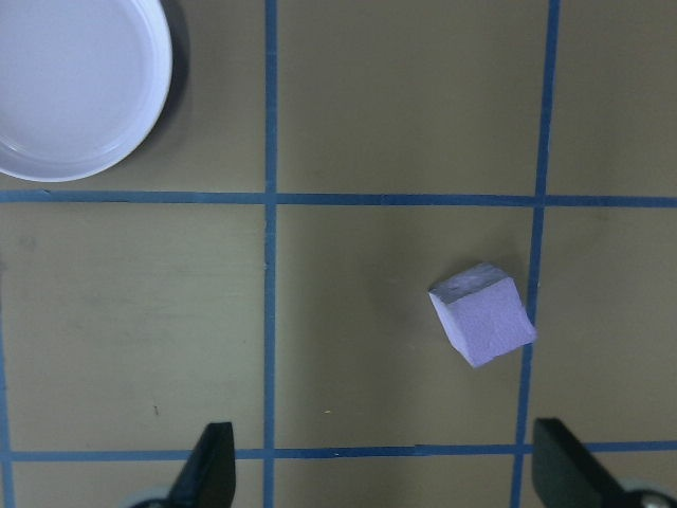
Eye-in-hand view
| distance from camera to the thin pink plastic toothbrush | Not in frame |
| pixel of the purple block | x=483, y=314 |
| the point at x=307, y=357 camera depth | 44.6 cm |
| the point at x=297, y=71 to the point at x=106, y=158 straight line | 17.3 cm |
